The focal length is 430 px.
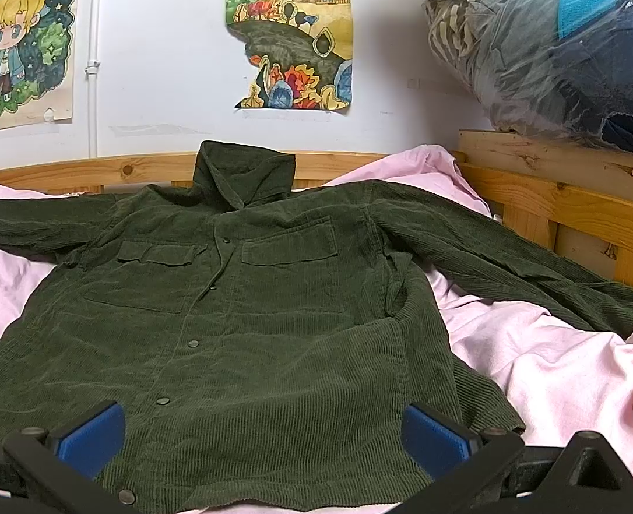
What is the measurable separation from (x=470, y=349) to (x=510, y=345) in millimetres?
44

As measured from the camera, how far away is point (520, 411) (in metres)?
0.26

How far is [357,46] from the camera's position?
0.85m

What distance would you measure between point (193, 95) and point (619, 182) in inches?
30.52

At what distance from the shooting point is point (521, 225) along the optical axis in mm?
635

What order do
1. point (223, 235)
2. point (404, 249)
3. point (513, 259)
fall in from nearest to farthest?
point (513, 259) < point (404, 249) < point (223, 235)

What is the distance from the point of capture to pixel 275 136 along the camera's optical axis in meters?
0.88

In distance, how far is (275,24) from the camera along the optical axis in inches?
32.37

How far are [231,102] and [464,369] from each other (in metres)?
0.72

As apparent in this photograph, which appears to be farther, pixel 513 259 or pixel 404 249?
pixel 404 249

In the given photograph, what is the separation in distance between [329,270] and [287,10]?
1.935 feet

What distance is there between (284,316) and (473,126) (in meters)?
0.68

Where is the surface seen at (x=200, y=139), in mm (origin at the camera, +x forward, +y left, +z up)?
(860, 233, 247)

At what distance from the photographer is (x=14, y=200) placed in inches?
23.86

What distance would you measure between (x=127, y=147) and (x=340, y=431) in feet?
2.52

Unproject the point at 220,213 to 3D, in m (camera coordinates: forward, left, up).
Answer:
(0.750, 0.167, 0.077)

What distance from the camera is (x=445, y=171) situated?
747mm

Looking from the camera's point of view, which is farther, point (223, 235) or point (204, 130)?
point (204, 130)

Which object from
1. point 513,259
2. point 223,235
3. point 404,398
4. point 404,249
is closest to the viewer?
point 404,398

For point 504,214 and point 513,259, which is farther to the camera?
point 504,214

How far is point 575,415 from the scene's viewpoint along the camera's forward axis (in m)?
0.23

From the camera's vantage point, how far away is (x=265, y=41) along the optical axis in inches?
32.64

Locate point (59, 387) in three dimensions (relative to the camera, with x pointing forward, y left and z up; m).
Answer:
(0.318, 0.220, -0.110)
